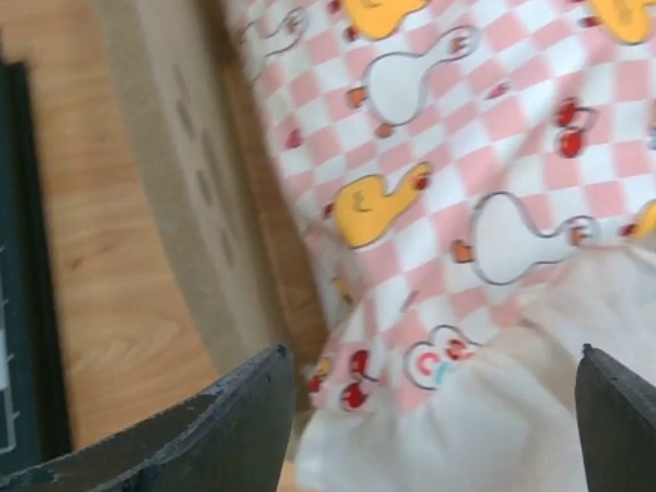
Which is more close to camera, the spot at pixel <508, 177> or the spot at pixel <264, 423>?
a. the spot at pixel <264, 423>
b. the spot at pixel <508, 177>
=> a. the spot at pixel <264, 423>
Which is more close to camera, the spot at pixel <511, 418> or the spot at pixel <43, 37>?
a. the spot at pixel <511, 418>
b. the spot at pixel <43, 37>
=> a. the spot at pixel <511, 418>
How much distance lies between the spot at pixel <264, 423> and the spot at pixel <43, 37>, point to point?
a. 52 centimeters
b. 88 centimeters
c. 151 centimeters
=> a. 52 centimeters
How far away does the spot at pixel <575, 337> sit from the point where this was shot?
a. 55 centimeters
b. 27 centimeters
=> b. 27 centimeters
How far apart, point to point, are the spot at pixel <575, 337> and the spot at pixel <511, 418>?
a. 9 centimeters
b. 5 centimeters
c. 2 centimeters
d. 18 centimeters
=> b. 5 centimeters
